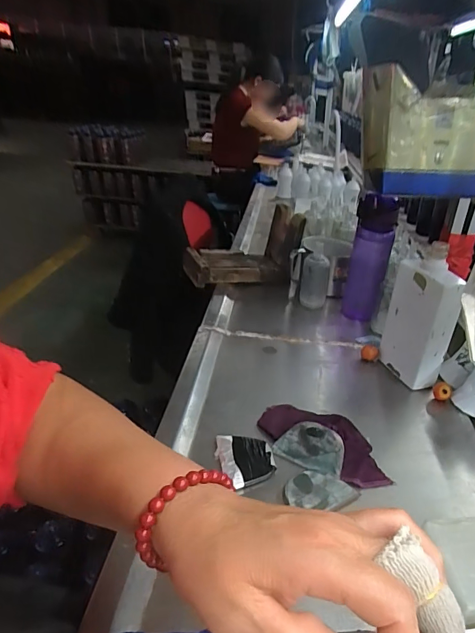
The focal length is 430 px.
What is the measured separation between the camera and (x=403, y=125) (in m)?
0.53

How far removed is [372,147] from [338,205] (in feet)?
2.20

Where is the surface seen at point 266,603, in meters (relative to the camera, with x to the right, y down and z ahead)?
(0.011, 0.118, 0.158)

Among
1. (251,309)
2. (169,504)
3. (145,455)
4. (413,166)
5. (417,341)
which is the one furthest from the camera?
(251,309)

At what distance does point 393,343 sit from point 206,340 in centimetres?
30.7

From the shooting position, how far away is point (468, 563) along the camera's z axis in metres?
0.30

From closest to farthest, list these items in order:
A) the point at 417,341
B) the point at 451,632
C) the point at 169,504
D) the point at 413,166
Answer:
the point at 451,632
the point at 169,504
the point at 413,166
the point at 417,341

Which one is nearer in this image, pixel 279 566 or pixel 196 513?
pixel 279 566

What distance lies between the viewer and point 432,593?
6.23 inches

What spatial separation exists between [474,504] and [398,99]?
0.48 meters

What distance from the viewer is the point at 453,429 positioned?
0.55 m

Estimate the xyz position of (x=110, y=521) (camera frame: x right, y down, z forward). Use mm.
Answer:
(-76, 127, 256)

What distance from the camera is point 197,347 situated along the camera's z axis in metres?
0.71

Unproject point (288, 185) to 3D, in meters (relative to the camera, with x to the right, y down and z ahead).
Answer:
(0.208, -0.464, 1.723)

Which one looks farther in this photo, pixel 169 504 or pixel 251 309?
pixel 251 309

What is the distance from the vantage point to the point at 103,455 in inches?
9.99

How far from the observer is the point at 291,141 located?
8.358 feet

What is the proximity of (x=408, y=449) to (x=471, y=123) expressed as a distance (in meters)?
0.40

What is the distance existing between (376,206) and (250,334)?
30.4 centimetres

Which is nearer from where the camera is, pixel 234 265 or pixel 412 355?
pixel 412 355

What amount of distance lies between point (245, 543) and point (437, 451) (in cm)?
42.5

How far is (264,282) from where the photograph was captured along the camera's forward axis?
985mm

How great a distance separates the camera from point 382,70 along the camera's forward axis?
0.54 m
